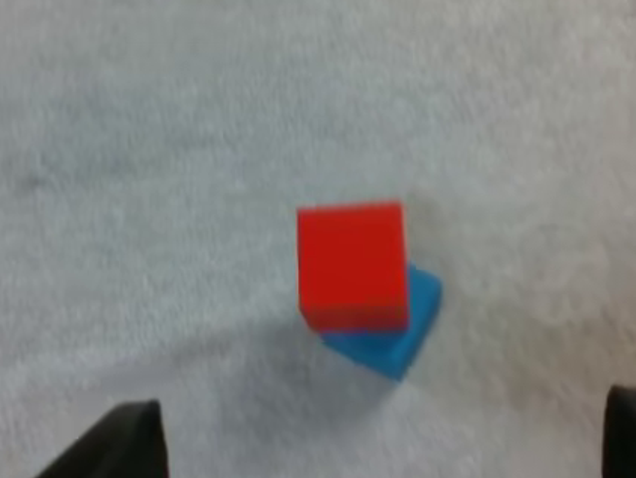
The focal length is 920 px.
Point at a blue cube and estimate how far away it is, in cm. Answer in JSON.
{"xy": [388, 352], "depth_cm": 35.0}
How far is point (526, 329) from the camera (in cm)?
38.9
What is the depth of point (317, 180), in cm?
41.6
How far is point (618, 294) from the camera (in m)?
0.391
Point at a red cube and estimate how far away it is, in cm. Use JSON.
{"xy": [351, 245], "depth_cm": 32.4}
